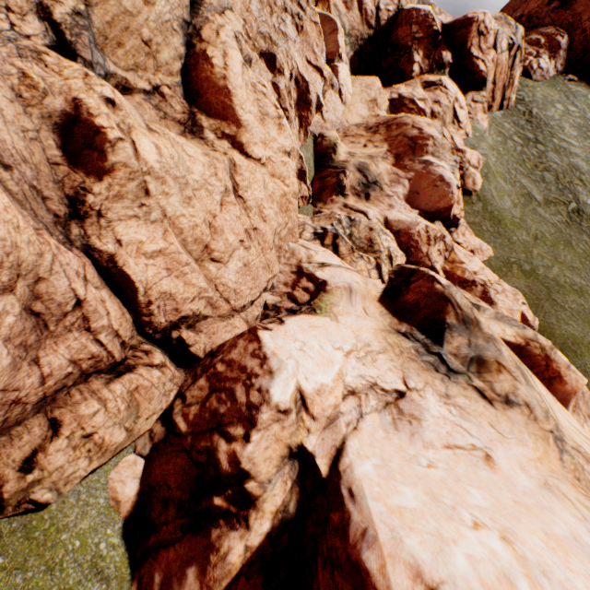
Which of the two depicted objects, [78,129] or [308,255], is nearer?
[78,129]

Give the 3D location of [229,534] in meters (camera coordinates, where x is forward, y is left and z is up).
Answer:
(4.55, 1.02, -3.69)

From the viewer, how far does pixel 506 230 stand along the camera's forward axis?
57.2ft

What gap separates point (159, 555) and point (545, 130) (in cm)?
3477

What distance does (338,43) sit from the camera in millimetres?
15266

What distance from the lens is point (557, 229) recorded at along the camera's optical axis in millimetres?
18641

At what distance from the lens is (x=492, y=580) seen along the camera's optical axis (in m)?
3.27

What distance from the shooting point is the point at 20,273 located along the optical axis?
160 inches

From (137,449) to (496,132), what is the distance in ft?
95.9

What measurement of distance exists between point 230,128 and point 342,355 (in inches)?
251

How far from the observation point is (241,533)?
15.1 ft

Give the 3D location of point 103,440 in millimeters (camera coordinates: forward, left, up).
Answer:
(5148, 3338, -2534)

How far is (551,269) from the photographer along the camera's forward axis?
1666cm

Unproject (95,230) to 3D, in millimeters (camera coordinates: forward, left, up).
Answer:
(5402, 3655, 1173)

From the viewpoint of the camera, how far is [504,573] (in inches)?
133

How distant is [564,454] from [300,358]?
6680 mm

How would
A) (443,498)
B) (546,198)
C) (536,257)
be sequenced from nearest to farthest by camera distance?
(443,498) → (536,257) → (546,198)

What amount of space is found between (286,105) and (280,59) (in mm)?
1436

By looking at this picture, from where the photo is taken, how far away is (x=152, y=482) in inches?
210

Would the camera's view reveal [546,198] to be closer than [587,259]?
No

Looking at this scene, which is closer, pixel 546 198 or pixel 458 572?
pixel 458 572

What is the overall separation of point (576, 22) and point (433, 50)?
989 inches

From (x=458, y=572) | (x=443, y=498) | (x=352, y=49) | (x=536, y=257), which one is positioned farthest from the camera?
(x=352, y=49)
